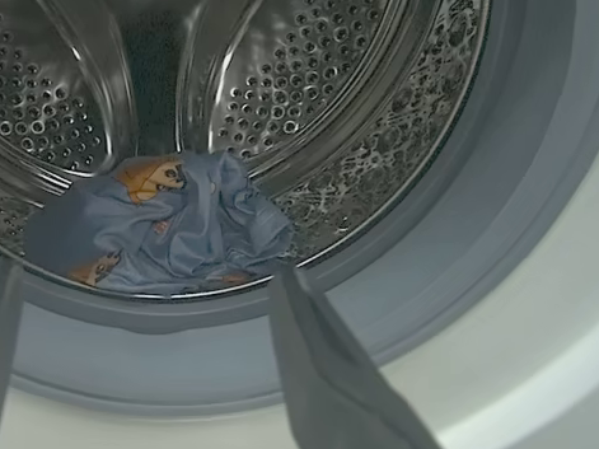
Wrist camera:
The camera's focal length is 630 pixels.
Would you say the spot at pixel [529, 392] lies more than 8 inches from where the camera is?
yes

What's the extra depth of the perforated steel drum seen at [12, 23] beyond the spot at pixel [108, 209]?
4.2 inches

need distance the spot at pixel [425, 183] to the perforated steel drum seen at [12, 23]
15.2 inches

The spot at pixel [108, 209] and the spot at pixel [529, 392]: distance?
10.5 inches

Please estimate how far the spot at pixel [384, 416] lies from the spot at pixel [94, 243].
13.7 inches

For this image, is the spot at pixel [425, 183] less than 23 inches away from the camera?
yes

